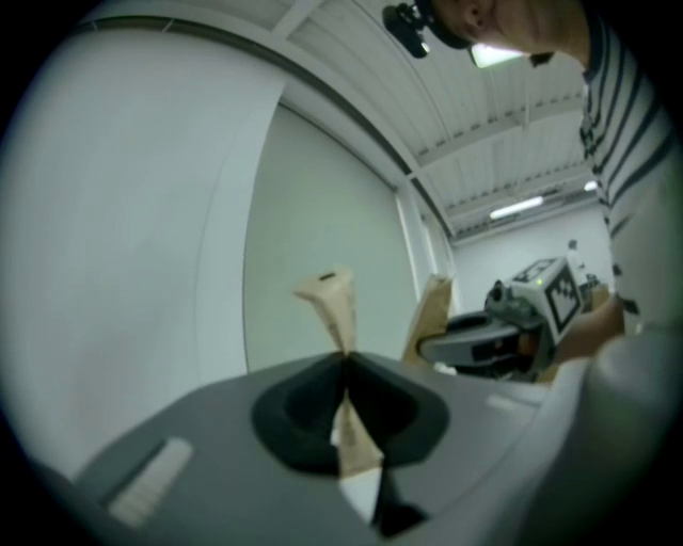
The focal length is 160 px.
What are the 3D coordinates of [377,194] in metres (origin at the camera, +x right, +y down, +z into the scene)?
(0.334, -0.731, 1.387)

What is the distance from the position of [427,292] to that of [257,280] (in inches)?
19.12

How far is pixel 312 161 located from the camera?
2.730 feet

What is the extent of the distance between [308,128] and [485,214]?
13.829ft

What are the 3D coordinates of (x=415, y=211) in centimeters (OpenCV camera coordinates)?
(82.9, -68.8, 163.7)

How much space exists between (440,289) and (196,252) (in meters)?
0.410

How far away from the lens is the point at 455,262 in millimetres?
3722

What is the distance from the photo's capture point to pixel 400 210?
1726 mm

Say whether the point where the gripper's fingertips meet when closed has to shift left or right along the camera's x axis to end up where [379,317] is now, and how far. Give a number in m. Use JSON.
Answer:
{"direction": "right", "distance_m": 0.220}

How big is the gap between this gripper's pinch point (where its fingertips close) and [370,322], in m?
0.792

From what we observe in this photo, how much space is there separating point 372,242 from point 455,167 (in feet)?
6.687

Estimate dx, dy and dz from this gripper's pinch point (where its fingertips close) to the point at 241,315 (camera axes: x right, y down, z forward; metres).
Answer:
(-0.213, 0.033, 0.187)

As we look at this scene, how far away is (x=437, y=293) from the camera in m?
0.160

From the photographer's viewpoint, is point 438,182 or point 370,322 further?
point 438,182

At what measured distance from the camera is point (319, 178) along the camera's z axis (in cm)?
84.1

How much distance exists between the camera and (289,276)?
575 millimetres

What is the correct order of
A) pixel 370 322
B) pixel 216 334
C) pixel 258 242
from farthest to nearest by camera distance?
pixel 370 322
pixel 258 242
pixel 216 334

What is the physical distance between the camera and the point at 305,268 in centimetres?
63.6

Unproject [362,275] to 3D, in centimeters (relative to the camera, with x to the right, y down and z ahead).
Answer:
(11.9, 1.4, 90.4)

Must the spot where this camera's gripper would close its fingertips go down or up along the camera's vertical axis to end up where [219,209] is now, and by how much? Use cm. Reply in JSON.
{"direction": "up", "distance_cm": 19.8}

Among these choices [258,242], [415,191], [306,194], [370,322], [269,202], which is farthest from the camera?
[415,191]

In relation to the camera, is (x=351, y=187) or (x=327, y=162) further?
(x=351, y=187)

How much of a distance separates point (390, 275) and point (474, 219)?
375.8 cm

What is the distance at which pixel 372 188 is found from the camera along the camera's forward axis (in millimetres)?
1362

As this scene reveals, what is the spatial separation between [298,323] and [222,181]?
1.611 ft

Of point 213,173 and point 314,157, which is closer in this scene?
point 213,173

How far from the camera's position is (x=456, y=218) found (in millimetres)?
2819
